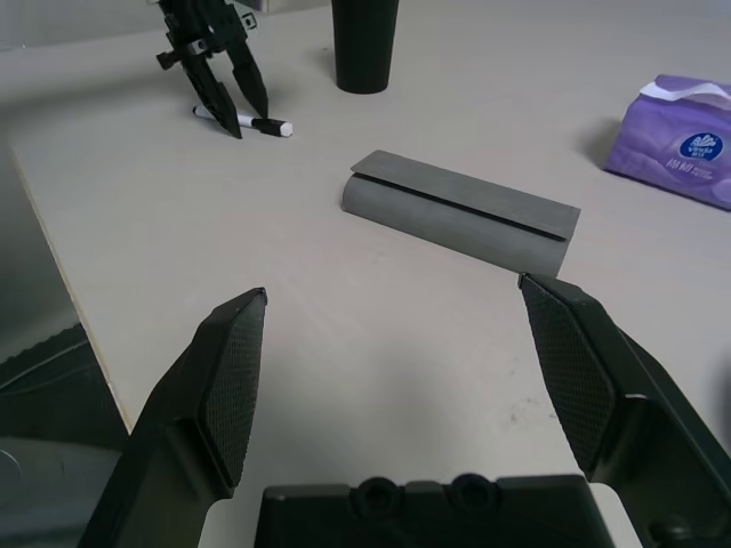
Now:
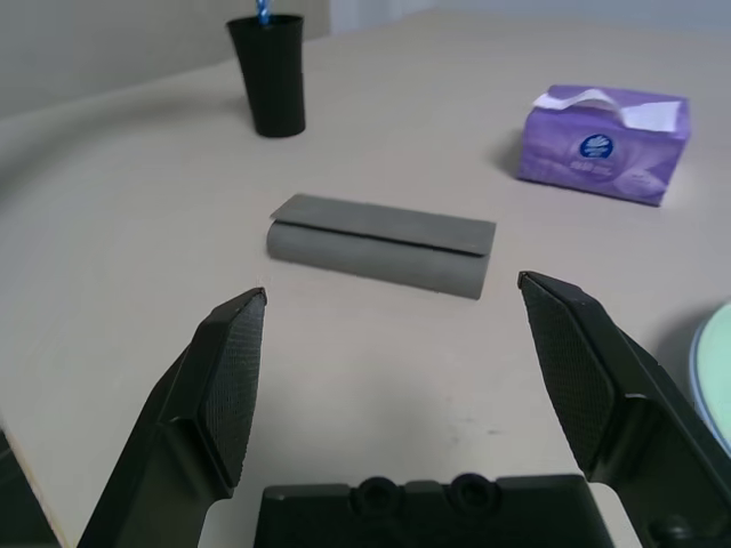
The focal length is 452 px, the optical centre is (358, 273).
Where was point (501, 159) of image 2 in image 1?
[589, 148]
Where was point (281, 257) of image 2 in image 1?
[356, 212]
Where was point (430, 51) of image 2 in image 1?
[523, 26]
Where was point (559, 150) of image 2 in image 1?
[658, 145]
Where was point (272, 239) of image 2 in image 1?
[349, 192]
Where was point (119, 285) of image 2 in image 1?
[196, 214]
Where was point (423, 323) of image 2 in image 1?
[491, 298]
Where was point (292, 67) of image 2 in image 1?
[387, 23]
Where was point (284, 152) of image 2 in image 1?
[365, 109]
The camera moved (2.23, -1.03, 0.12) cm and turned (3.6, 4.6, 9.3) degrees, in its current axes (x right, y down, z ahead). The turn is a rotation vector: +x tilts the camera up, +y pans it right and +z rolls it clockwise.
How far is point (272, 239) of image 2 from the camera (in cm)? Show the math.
Match in image 1: (349, 192)
Lens distortion: small
Corrected for the turn = (349, 192) rotated by (-3.6, -4.6, -9.3) degrees = (302, 226)
Parallax in x = 302 - 272 = 30 px
Pixels from centre = 302 - 358 = -56 px
Depth = (focal length * move right - pixels from centre * move ahead) / parallax = (452 * 2.23 - (-56) * 0.12) / 30 = (1007.96 - (-6.72)) / 30 = 1014.68 / 30 = 33.8 cm
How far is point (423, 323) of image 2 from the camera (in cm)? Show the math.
Match in image 1: (491, 298)
Lens distortion: small
Corrected for the turn = (491, 298) rotated by (-3.6, -4.6, -9.3) degrees = (457, 307)
Parallax in x = 457 - 423 = 34 px
Pixels from centre = 457 - 358 = 99 px
Depth = (focal length * move right - pixels from centre * move ahead) / parallax = (452 * 2.23 - 99 * 0.12) / 34 = (1007.96 - 11.88) / 34 = 996.08 / 34 = 29.3 cm
